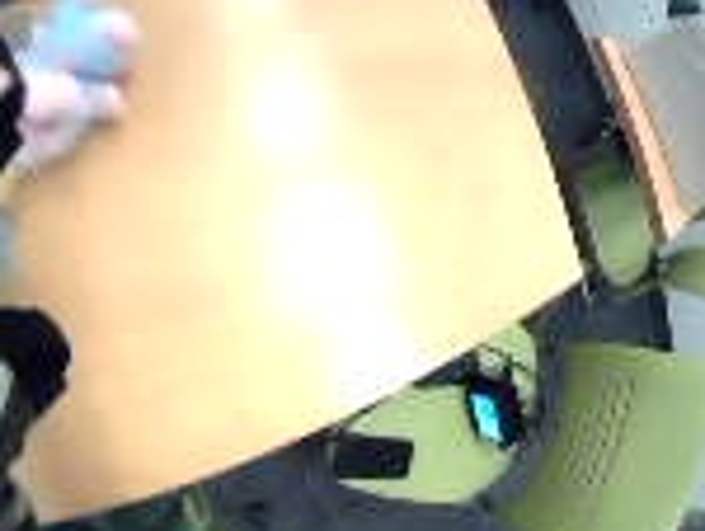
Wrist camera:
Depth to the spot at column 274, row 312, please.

10.7 inches.

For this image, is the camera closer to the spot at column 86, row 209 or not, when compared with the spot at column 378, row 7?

Yep.

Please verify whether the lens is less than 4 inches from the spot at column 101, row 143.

Nope.

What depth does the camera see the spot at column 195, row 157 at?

9.9 inches.

